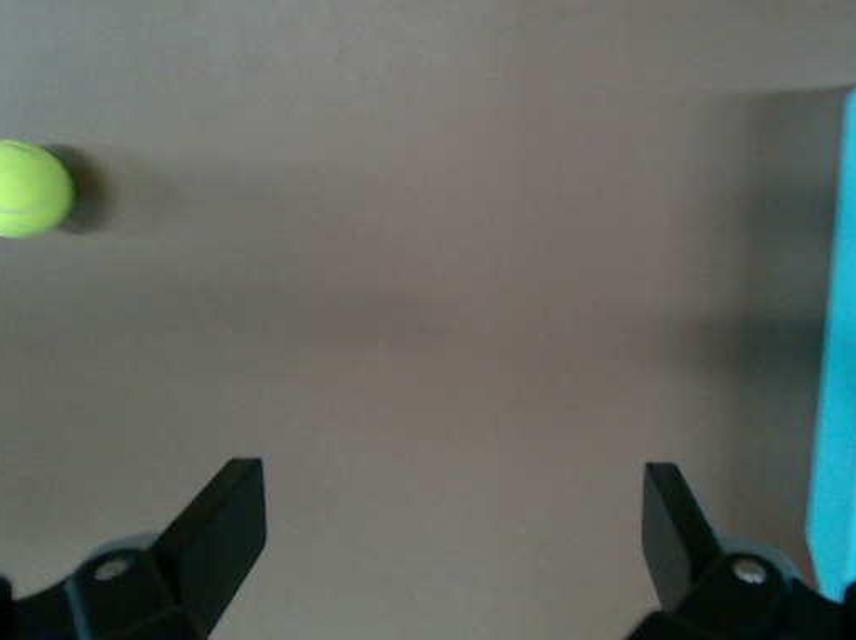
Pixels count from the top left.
Reading the photo left to right like a line of English text, do you come to the yellow-green tennis ball before or after the photo's centre? Before
If the gripper shifted slightly right, as seen from its camera, would its distance to the yellow-green tennis ball become larger or smaller? Larger
